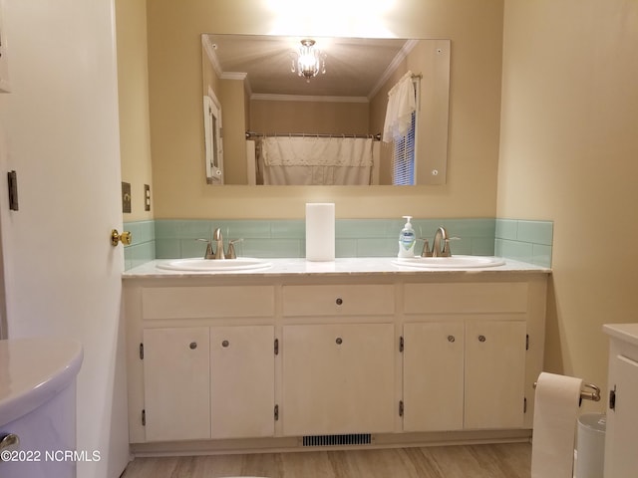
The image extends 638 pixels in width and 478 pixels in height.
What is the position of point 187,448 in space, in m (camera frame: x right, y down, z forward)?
(-0.57, 0.92, 1.80)

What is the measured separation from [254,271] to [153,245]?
2.28 feet

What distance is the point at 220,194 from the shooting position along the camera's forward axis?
2143mm

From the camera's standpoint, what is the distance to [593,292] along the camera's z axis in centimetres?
153

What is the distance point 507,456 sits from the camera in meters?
1.79

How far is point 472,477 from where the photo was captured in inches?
64.7

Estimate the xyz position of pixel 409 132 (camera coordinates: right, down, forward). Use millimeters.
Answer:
(473, -556, 2156)

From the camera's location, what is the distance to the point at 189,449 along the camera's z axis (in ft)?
5.90

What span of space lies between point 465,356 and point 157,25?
2.13 meters

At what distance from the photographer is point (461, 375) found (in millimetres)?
1784

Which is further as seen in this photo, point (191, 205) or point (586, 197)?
point (191, 205)

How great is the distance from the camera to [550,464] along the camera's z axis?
1.02 meters

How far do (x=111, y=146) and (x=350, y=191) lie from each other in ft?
3.78

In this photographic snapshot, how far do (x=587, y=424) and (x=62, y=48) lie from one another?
1838 mm

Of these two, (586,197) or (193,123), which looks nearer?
(586,197)

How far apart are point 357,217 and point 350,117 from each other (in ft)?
1.73

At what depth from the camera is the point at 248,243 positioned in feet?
7.06

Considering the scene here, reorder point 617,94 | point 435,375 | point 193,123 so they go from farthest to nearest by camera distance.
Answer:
point 193,123, point 435,375, point 617,94

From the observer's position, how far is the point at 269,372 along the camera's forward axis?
172 centimetres

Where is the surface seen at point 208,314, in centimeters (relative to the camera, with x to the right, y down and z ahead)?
(-46, 31, 170)

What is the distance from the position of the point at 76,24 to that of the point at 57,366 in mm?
1160

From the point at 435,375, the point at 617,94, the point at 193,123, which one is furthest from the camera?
the point at 193,123

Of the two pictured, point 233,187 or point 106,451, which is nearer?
point 106,451
